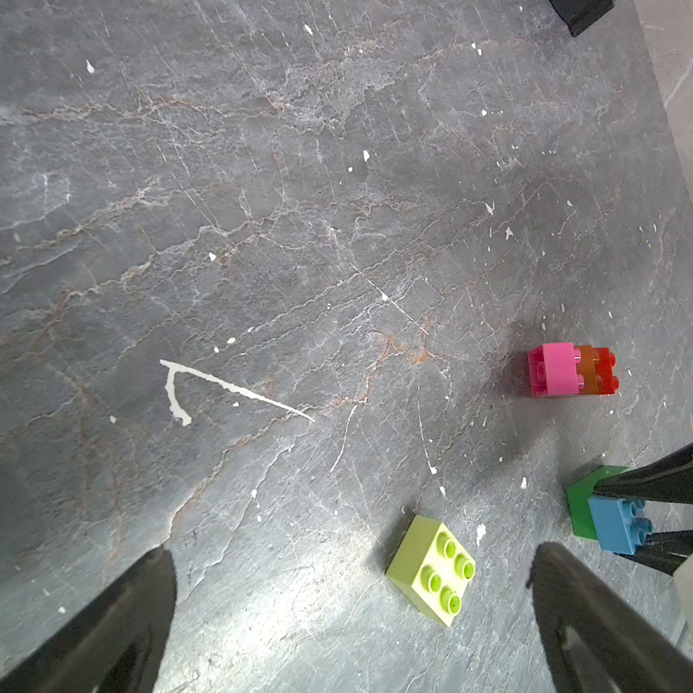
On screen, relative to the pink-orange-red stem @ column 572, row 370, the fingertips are lower.
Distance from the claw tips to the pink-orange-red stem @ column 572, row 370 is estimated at 218 mm.
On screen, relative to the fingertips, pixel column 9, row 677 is lower.
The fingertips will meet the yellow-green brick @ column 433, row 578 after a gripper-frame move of 37 mm right, 87 mm down and 59 mm forward.
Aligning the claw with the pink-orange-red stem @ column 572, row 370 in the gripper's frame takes 140 mm right and 42 mm down.
